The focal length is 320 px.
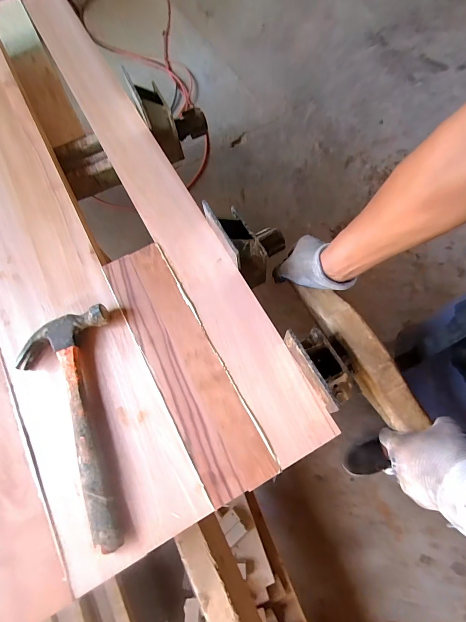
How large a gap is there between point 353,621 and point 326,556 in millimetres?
191

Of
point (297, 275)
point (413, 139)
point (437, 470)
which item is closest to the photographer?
point (437, 470)

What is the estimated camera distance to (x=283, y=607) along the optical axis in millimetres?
822

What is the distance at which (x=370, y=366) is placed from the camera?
1.418 ft

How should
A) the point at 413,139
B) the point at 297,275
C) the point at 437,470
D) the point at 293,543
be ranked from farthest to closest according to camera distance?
the point at 413,139 → the point at 293,543 → the point at 297,275 → the point at 437,470

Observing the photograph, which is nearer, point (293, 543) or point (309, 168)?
point (293, 543)

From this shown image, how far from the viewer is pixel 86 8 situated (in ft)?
6.637

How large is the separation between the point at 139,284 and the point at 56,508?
0.306 metres

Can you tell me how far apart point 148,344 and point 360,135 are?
150.6 centimetres

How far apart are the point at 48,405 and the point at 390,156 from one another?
1.626 meters

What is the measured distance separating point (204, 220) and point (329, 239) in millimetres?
840

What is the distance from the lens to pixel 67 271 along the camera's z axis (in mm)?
505

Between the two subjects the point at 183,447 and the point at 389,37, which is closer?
the point at 183,447

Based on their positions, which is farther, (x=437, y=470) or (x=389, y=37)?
(x=389, y=37)

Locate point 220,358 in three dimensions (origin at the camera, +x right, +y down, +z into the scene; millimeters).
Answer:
(-16, 66, 433)

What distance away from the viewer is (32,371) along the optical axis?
447 millimetres

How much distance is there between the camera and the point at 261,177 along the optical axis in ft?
5.204

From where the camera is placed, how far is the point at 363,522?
1077mm

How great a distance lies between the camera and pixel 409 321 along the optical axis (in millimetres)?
1181

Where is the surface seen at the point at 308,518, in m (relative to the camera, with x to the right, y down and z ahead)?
(0.266, 0.726, 1.073)

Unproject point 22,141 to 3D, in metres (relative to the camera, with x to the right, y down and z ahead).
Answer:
(-0.399, -0.321, 0.624)

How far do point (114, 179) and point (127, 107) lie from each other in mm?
136

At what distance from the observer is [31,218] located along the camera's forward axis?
0.564 meters
